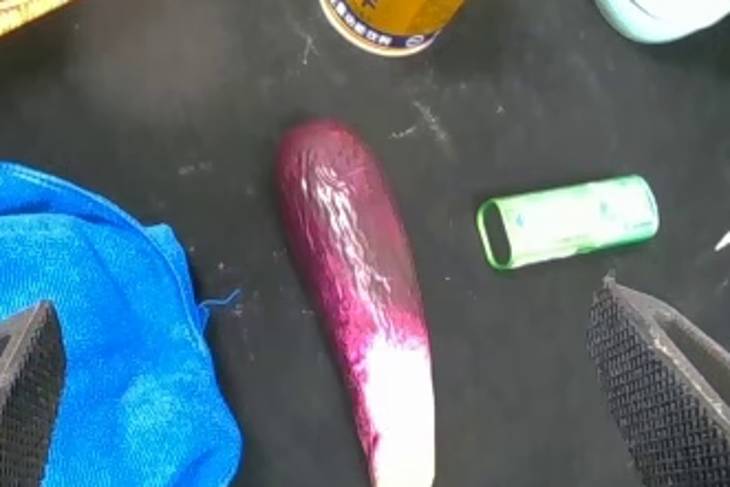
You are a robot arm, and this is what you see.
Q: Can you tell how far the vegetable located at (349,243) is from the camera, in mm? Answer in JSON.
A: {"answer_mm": 266}
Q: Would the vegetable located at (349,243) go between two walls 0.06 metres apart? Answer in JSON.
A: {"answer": true}
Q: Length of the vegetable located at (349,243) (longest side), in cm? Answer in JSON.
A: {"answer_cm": 14.9}
